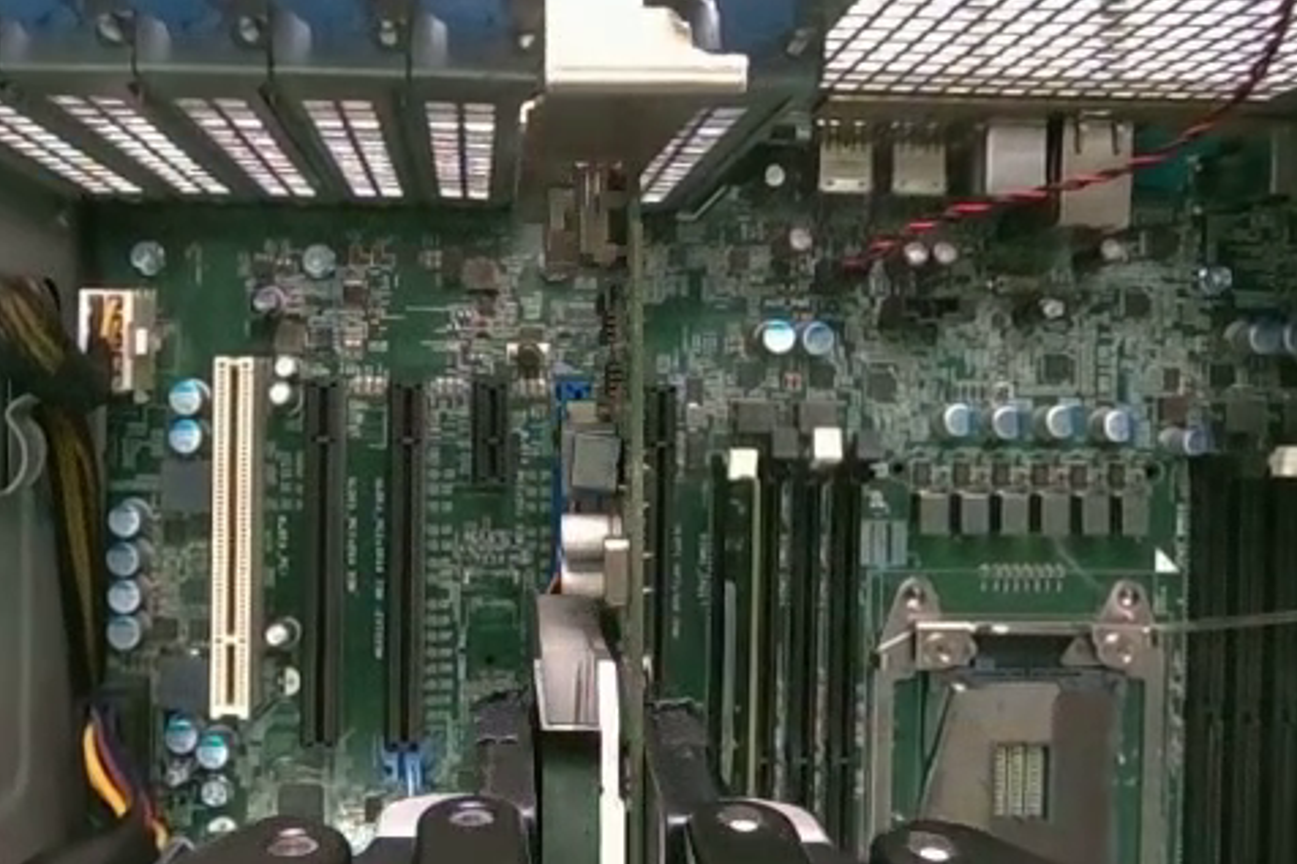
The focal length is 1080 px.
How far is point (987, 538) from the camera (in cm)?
27.2
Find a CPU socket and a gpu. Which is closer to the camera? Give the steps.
CPU socket: at (1009, 753), depth: about 27.1 cm
Gpu: at (584, 753), depth: about 13.6 cm
Depths: 13.6 < 27.1
Answer: gpu
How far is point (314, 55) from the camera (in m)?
0.158
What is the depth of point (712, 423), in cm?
26.9
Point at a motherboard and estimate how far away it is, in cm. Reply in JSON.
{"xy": [461, 562], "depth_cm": 26.7}
